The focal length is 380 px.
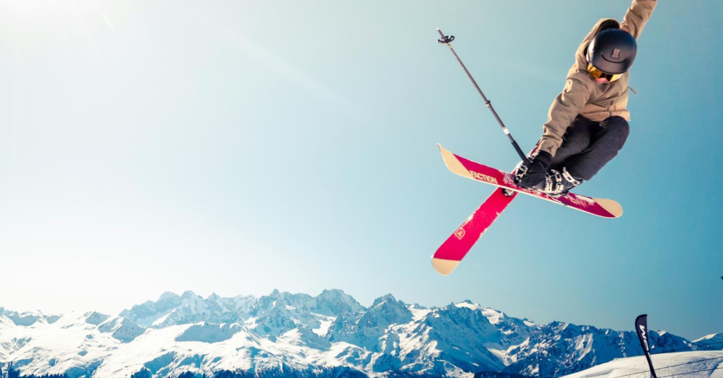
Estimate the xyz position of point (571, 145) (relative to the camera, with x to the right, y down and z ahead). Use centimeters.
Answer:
(289, -59, 523)

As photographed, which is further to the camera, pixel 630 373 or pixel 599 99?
pixel 630 373

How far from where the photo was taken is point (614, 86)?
15.9 feet

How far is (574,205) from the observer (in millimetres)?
7551

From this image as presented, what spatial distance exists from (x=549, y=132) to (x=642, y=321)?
11.5 meters

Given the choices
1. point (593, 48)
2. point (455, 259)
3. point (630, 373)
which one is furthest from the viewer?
point (630, 373)

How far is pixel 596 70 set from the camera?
459 cm

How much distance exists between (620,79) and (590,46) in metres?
0.85

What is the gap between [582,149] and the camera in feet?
17.4

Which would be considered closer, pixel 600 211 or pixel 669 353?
pixel 600 211

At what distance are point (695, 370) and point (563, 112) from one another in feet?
171

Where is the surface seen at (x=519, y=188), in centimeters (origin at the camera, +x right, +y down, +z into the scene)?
(267, 0, 645)

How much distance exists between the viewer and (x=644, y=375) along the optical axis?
4378 centimetres

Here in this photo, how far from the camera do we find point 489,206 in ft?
23.9

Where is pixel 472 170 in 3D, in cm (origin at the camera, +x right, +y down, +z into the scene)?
(190, -32, 650)

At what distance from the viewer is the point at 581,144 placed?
523 cm

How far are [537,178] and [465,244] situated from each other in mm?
2464

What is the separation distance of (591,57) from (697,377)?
50.9 meters

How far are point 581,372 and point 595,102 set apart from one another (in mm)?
69843

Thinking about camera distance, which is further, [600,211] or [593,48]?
[600,211]

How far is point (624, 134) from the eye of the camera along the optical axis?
522 cm

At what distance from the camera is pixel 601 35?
168 inches

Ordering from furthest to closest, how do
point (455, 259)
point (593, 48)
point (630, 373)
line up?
1. point (630, 373)
2. point (455, 259)
3. point (593, 48)
